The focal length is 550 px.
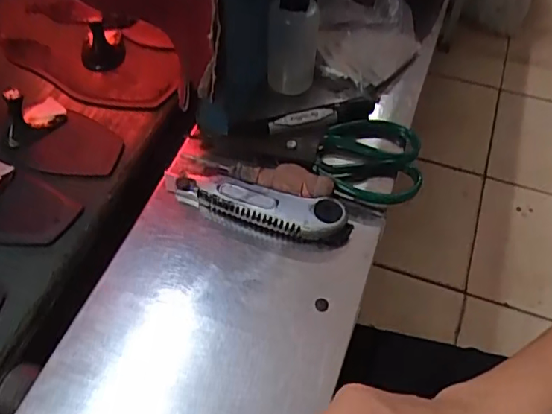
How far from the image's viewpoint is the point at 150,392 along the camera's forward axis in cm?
37.8

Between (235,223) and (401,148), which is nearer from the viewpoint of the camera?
(235,223)

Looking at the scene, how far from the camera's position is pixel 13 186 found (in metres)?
0.506

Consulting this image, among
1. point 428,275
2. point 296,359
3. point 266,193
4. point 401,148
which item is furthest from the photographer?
point 428,275

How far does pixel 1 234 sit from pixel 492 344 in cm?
130.0

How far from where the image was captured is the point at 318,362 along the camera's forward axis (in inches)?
15.94

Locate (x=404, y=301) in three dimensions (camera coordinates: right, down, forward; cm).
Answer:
(32.3, 24.0, 139.9)

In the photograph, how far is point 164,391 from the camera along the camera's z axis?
14.93 inches

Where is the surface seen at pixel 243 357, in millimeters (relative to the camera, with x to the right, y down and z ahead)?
(-23, 110, 402)

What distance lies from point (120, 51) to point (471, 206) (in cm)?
115.0

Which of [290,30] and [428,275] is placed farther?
[428,275]

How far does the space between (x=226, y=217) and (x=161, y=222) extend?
0.057 m

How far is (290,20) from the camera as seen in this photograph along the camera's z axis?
53.3 centimetres

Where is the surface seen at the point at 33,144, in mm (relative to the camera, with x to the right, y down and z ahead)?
(-246, -64, 550)

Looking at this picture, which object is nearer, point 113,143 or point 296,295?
point 296,295

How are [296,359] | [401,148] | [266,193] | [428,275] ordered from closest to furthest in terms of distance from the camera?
[296,359]
[266,193]
[401,148]
[428,275]

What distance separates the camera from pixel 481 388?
30.4 cm

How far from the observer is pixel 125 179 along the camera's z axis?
0.531 metres

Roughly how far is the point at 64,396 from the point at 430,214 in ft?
4.017

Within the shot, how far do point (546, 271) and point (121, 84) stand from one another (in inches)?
45.57

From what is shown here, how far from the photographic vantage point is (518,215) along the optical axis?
1.513 meters

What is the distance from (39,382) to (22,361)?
0.040m

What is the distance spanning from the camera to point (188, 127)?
528 mm
